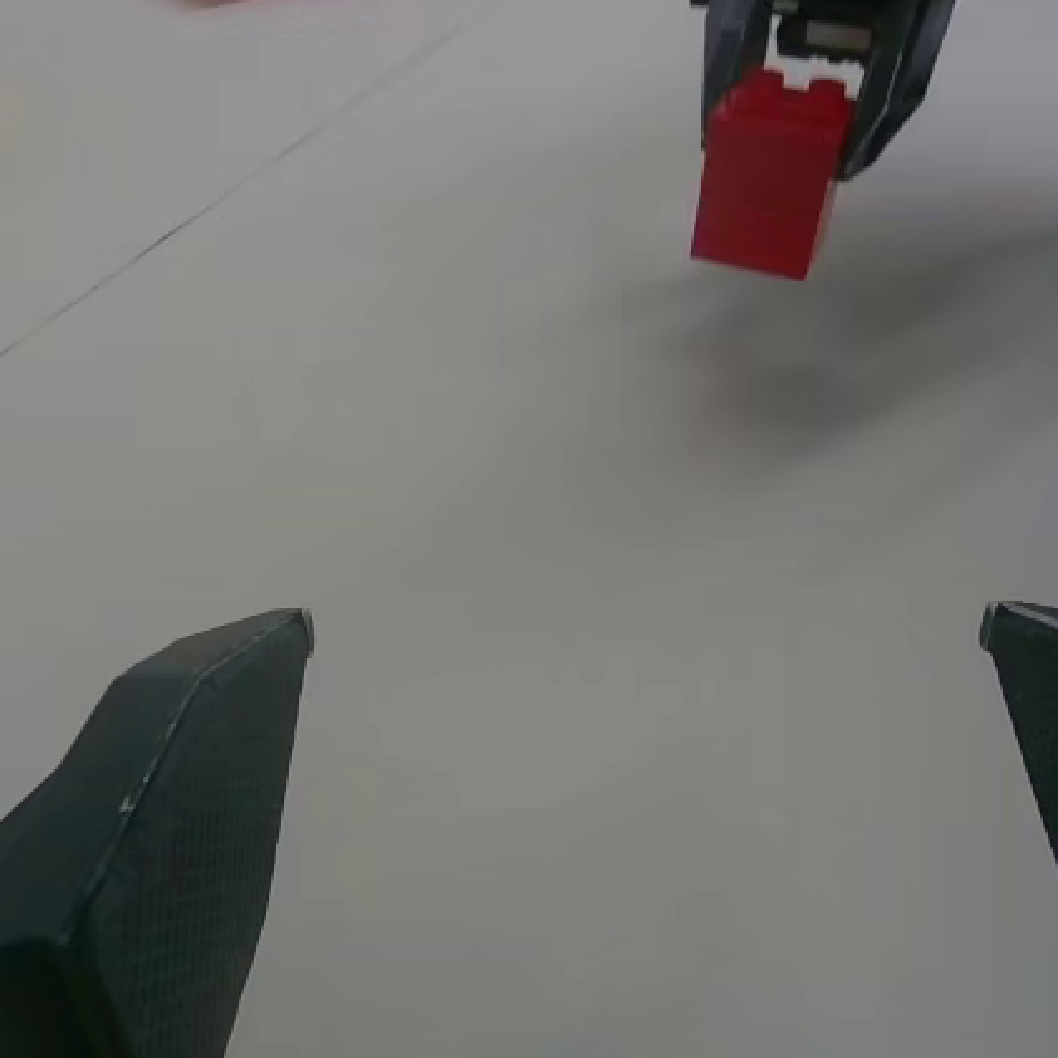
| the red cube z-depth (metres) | 0.260 |
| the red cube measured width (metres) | 0.035 |
